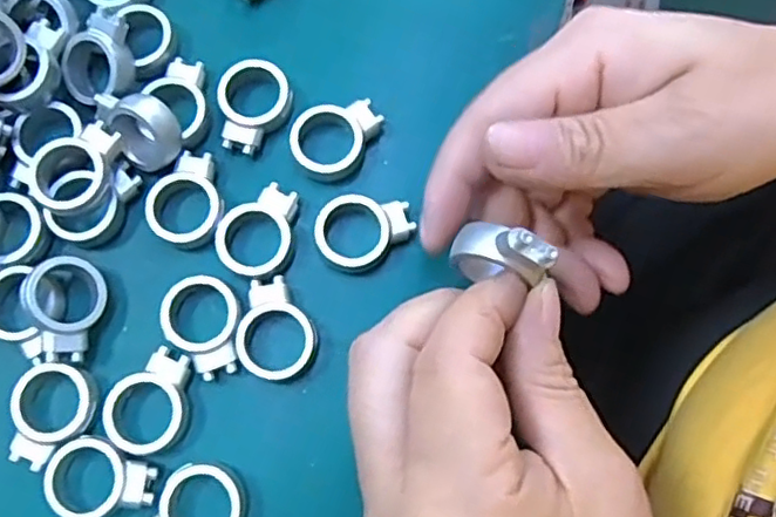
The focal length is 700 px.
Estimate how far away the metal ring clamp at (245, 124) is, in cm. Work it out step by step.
Opposite edges: (251, 58), (251, 156)
Real span ~ 3.5 cm
Span in the image = 156 - 58 = 98 px
Distance = focal length * real span / span in the image = 700 * 3.5 / 98 = 25.0 cm
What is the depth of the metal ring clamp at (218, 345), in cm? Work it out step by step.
Opposite edges: (205, 275), (206, 381)
Real span ~ 3.6 cm
Span in the image = sqrt((206 - 205)**2 + (381 - 275)**2) = 106 px
Distance = focal length * real span / span in the image = 700 * 3.6 / 106 = 23.8 cm
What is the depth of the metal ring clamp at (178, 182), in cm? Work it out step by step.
Opposite edges: (187, 151), (187, 249)
Real span ~ 3.4 cm
Span in the image = 249 - 151 = 98 px
Distance = focal length * real span / span in the image = 700 * 3.4 / 98 = 24.3 cm
